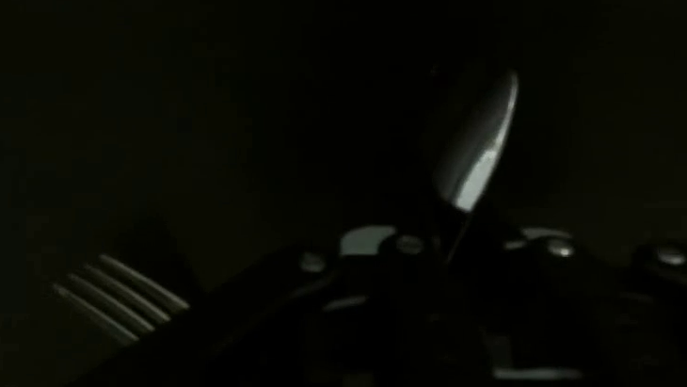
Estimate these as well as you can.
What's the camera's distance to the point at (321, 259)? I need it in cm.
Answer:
12.2
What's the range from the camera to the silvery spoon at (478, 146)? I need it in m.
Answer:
0.153
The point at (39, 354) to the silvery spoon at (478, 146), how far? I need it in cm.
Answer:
13.3
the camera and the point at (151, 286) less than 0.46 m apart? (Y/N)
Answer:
Y.
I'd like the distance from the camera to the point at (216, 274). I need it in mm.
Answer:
185
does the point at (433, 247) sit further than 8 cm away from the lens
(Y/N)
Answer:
Y.
